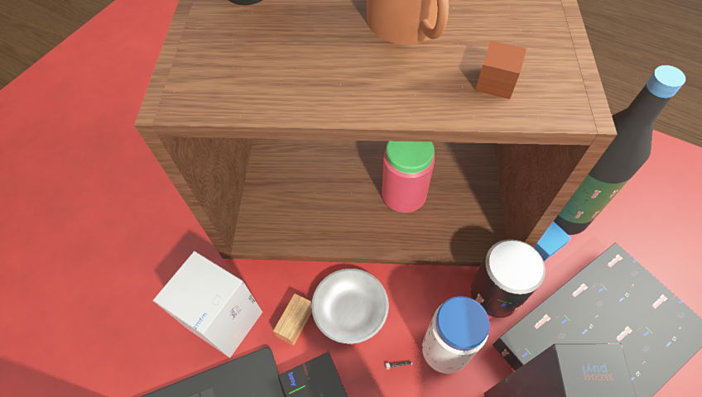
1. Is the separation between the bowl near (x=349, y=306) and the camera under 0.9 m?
yes
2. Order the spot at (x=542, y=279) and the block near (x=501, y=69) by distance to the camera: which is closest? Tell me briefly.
The block near (x=501, y=69) is closer to the camera.
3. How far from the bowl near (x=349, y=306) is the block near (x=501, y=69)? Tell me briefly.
About 0.396 m, straight-line.
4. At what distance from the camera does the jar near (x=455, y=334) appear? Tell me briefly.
Roughly 0.521 m from the viewpoint.
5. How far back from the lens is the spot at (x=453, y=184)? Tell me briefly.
Estimated at 0.765 m.
